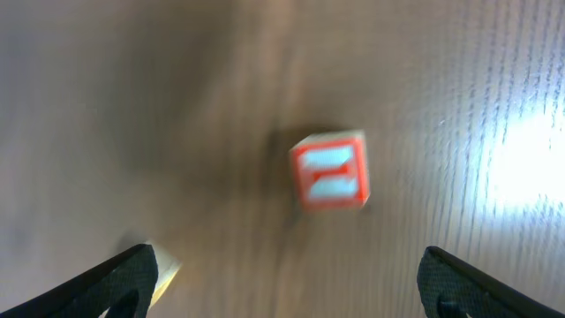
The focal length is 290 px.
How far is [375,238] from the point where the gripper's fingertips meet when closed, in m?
0.080

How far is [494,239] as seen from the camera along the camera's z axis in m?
0.141

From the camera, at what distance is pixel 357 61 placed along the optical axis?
14.2cm

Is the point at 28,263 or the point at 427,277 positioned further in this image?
the point at 28,263

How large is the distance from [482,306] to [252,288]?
14.5cm

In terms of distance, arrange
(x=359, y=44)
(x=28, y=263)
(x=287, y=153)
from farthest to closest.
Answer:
(x=28, y=263), (x=287, y=153), (x=359, y=44)

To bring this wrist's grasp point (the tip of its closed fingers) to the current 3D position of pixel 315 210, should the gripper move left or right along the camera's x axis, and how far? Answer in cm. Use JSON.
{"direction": "right", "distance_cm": 1.8}

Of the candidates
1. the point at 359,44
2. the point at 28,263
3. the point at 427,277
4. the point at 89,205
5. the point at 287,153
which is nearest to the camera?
the point at 427,277

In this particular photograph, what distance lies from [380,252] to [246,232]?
7.9 centimetres

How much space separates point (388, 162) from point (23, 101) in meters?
0.255

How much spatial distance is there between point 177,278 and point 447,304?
17.5cm

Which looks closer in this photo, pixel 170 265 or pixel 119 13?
pixel 119 13

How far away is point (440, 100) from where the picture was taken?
0.445 ft

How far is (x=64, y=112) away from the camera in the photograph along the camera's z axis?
198 millimetres

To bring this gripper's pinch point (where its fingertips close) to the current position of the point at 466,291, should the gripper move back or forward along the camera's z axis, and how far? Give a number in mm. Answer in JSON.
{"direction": "back", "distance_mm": 24}

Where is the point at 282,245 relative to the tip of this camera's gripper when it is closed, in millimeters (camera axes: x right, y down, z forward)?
(0, 18, 77)

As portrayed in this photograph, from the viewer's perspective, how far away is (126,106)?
183mm

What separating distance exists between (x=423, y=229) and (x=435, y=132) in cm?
5.0

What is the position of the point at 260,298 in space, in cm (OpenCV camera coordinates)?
(-1.5, 9.0, 18.4)

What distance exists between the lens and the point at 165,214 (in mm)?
192

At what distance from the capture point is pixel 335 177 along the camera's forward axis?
12.4cm

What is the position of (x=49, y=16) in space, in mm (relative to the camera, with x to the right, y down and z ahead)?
(-154, -94, 186)

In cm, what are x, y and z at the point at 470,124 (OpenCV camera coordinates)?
(8.7, -1.6, 13.4)

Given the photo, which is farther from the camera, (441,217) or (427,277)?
(441,217)

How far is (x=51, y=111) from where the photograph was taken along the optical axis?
20.1cm

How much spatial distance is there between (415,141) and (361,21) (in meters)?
0.064

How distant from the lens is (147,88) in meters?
0.177
